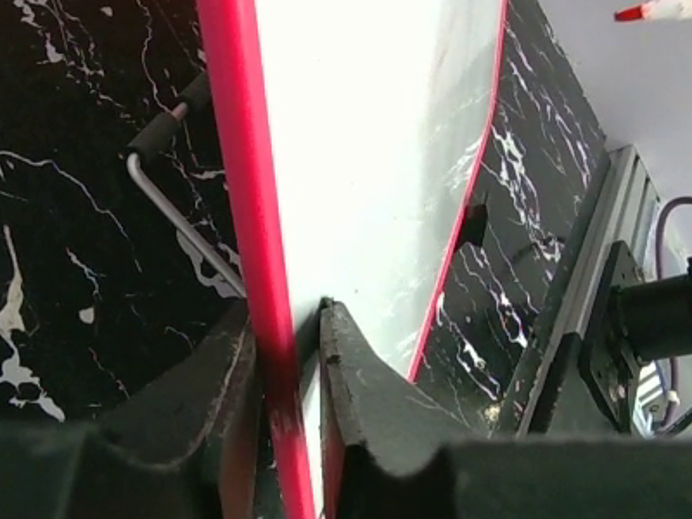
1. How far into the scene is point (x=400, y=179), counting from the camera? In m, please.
0.189 meters, roughly.
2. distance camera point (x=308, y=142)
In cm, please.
Approximately 11.0 centimeters.
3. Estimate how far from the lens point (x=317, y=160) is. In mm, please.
117 millimeters, roughly.
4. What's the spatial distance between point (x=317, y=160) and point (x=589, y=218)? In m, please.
roughly 0.565 meters
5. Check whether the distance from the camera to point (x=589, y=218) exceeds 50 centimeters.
Yes
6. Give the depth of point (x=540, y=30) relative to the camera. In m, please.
Looks like 0.681 meters.
